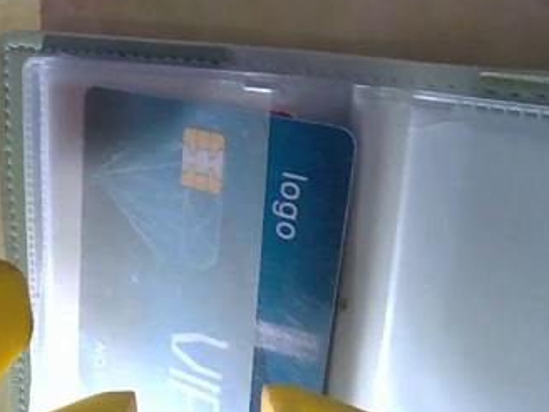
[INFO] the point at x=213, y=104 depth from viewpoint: 11.0 cm
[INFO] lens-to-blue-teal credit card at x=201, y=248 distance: 11.7 cm
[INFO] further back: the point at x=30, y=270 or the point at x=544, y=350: the point at x=30, y=270
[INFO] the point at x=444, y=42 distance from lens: 10.3 cm
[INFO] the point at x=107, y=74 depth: 11.6 cm
